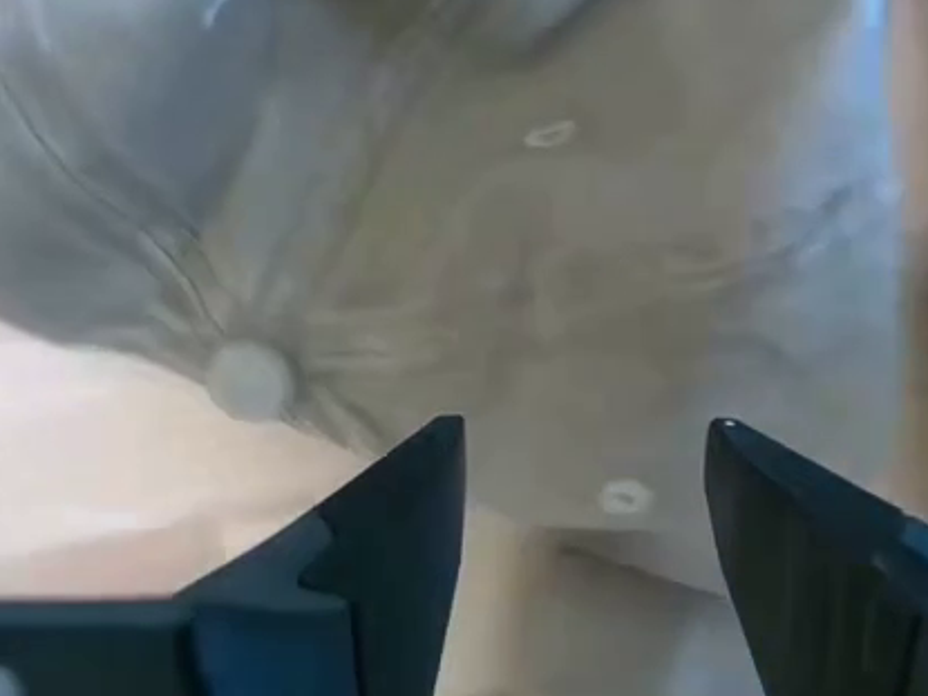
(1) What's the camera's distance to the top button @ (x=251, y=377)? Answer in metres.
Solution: Depth: 0.136 metres.
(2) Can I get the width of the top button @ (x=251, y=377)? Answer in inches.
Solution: 0.6 inches
